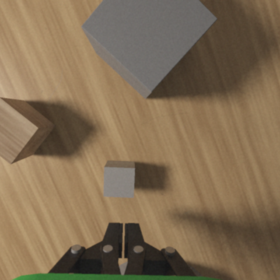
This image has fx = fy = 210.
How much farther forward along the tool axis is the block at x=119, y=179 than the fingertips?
14 mm

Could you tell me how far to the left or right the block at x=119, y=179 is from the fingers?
left: 3 mm

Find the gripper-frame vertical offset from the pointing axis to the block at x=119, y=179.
up: 27 mm

